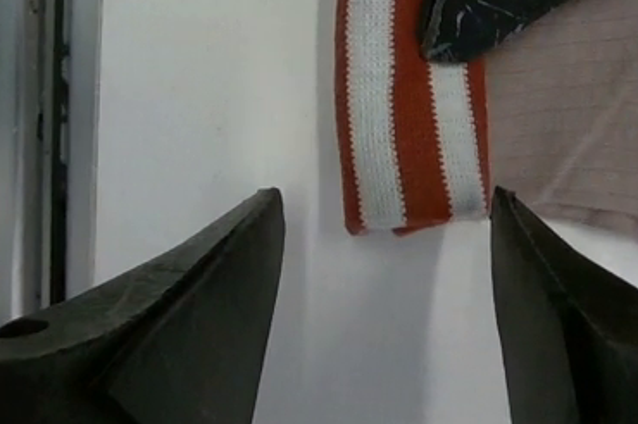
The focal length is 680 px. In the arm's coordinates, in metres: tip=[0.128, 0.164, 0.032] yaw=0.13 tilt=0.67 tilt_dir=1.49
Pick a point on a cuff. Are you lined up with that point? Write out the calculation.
Cuff: at (404, 76)
Where the gripper would land, going straight down: (379, 192)
Error right in the image ~ 0.007 m
Error up in the image ~ 0.027 m
Image right, in the arm's axes = (cos(yaw), sin(yaw)) = (cos(0.13), sin(0.13)) = (0.992, 0.130)
Image up, in the arm's axes = (-sin(yaw), cos(yaw)) = (-0.130, 0.992)
Move = error right * image right + error up * image up = 0.007 * (0.992, 0.130) + 0.027 * (-0.130, 0.992) = (0.003, 0.028) m
Target = tip + move = (0.128, 0.164) + (0.003, 0.028) = (0.131, 0.192) m
Length of the move = sqrt(0.003**2 + 0.028**2) = 0.028 m
Lined up (within 0.02 m)? 0.028 >= 0.02, so no
